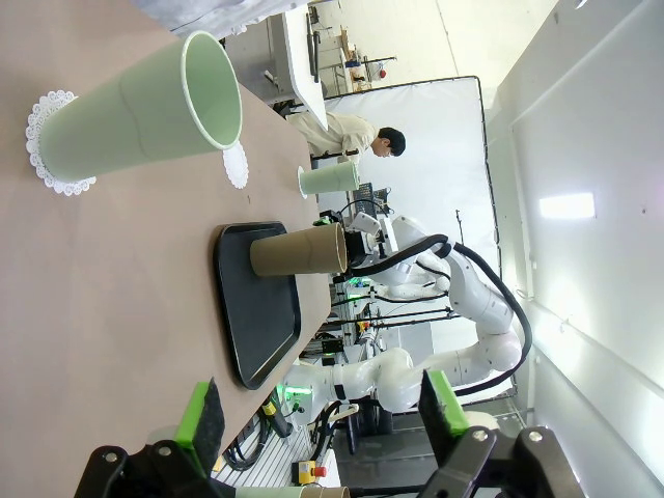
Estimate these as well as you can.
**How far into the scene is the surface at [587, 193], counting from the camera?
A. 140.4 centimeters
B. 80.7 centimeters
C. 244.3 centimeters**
C.

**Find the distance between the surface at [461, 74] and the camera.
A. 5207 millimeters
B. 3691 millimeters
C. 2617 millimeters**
B.

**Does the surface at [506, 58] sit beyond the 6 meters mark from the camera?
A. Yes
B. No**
B.

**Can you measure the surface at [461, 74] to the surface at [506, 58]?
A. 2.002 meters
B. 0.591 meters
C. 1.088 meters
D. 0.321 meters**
B.

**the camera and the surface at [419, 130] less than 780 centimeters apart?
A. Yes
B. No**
A.

